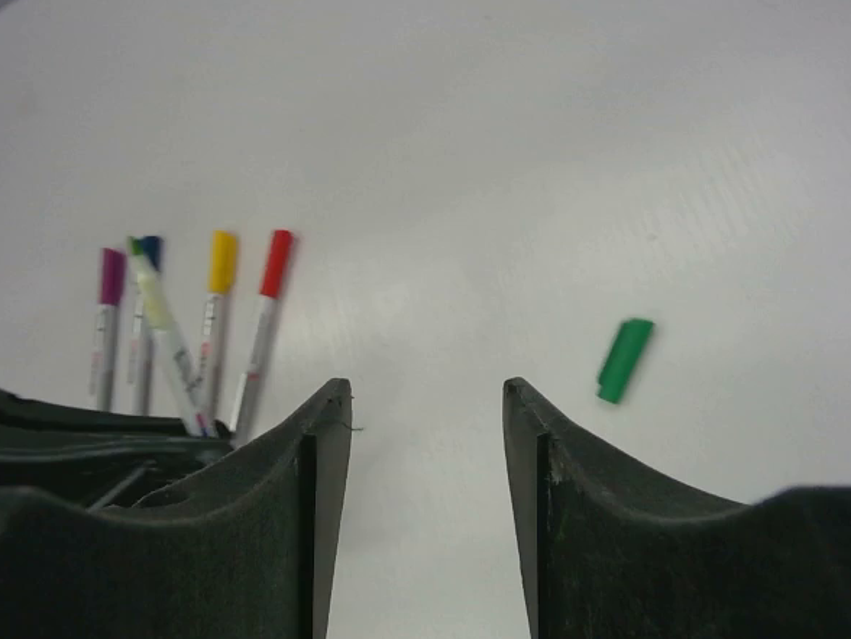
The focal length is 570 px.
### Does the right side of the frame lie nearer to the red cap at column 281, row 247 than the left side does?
no

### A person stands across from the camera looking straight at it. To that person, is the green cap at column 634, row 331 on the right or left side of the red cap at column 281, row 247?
left

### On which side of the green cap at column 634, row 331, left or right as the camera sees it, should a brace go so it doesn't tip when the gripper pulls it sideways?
left

